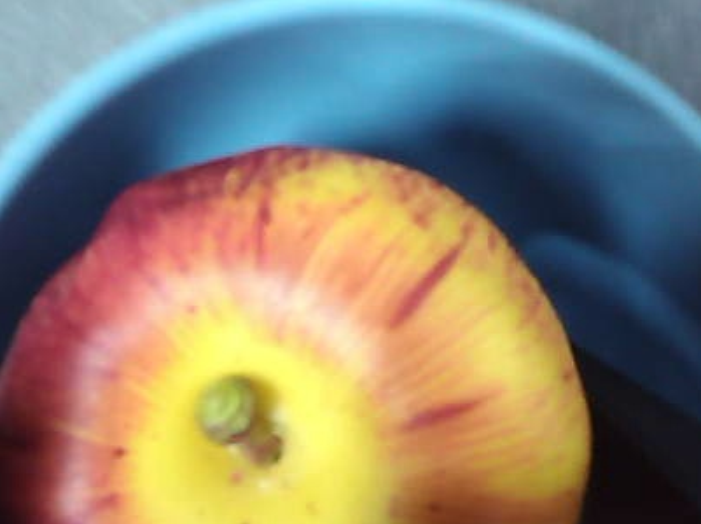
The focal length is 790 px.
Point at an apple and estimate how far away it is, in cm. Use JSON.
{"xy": [296, 374], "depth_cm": 7.6}
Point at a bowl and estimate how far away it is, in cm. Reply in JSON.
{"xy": [665, 254], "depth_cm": 11.8}
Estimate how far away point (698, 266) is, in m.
0.113
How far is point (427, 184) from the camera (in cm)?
8.5
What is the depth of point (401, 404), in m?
0.074
